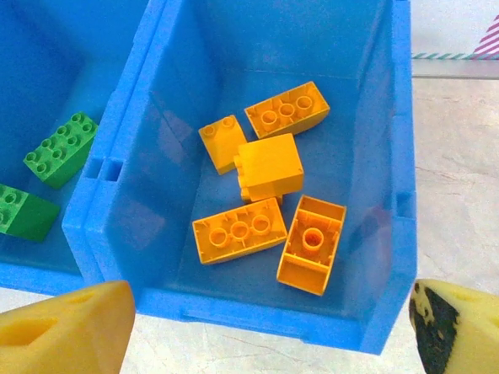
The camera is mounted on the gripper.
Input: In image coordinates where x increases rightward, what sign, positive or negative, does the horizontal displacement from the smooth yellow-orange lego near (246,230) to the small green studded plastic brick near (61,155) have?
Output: negative
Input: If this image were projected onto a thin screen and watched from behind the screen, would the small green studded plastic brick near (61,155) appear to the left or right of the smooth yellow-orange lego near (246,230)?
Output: right
